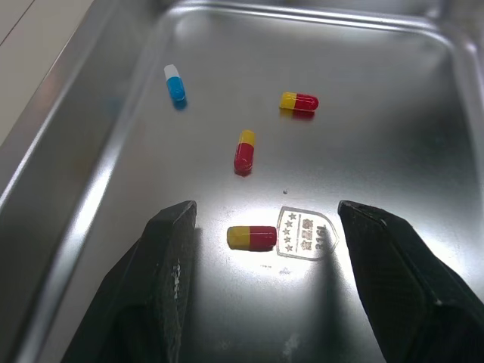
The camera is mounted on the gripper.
What size is the red-yellow capsule at <254, 237> along its longest edge?
A) 3.3 centimeters
B) 1.8 centimeters
Answer: B) 1.8 centimeters
Can you tell how far the red-yellow capsule at <254, 237> is from the camera?
A) 17.8 centimeters
B) 6.3 centimeters
C) 10.6 centimeters
Answer: C) 10.6 centimeters
